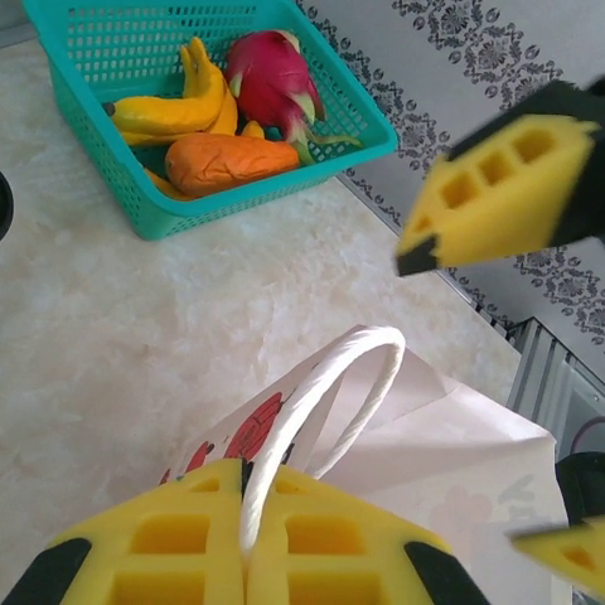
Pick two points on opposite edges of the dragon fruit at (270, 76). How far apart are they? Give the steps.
True size ≈ 14.3 cm
Endpoints: (245, 35), (310, 142)
Apparent size = √((310 − 245)² + (142 − 35)²) = 125 px
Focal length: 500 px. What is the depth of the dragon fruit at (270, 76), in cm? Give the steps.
Depth = focal length × true size ÷ apparent size = 500 × 14.3 ÷ 125 = 57.2 cm
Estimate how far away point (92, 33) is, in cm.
49.7
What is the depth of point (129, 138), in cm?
47.8
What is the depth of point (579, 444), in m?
0.64
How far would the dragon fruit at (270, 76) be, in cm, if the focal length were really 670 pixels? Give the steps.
Depth = focal length × true size ÷ apparent size = 670 × 14.3 ÷ 125 = 76.6 cm
